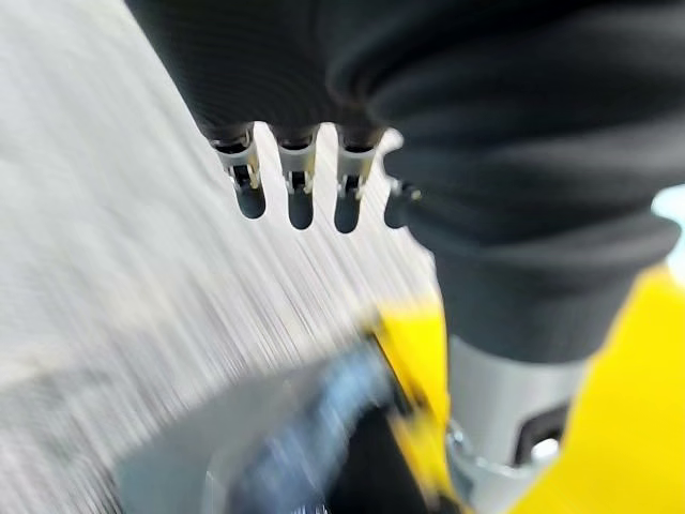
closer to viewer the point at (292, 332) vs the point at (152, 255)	point at (152, 255)
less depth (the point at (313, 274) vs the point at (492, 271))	point at (492, 271)
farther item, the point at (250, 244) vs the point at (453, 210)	point at (250, 244)
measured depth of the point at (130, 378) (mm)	481
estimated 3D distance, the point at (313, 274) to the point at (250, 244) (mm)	155
